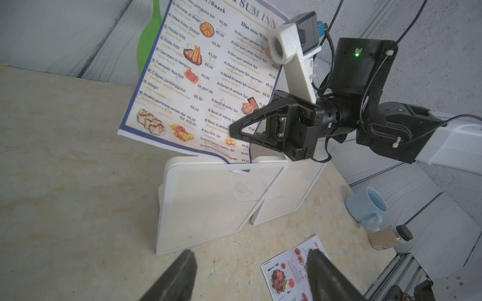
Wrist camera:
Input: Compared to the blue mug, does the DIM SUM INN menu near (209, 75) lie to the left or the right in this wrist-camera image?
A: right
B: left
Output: B
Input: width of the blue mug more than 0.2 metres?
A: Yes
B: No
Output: B
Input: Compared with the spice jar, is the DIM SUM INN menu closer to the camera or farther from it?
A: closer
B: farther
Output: A
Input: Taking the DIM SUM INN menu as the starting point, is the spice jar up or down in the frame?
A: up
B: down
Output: B
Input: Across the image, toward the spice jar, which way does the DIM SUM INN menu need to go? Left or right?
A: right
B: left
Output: A
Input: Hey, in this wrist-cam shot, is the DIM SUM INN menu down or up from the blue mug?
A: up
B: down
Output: A
